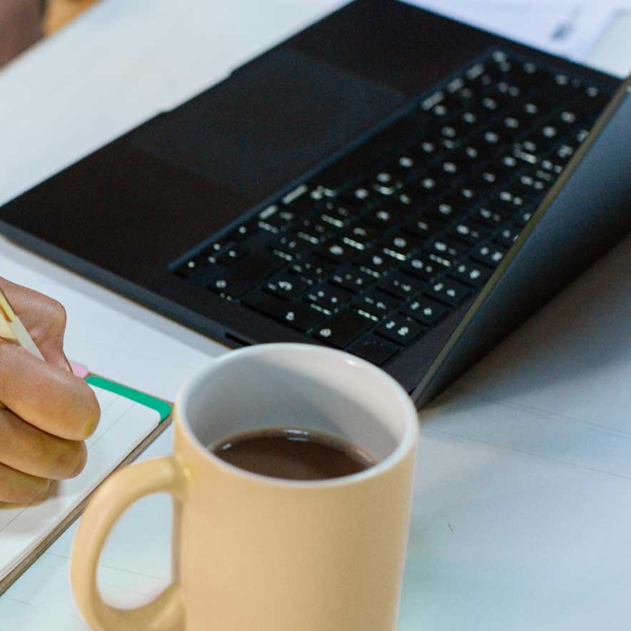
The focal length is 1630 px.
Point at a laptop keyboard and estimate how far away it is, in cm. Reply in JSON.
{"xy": [407, 209], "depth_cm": 76.2}
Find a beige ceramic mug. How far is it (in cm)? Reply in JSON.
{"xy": [271, 534], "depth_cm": 52.1}
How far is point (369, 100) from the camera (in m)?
0.858
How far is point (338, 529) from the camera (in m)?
0.520
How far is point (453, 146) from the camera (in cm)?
81.7
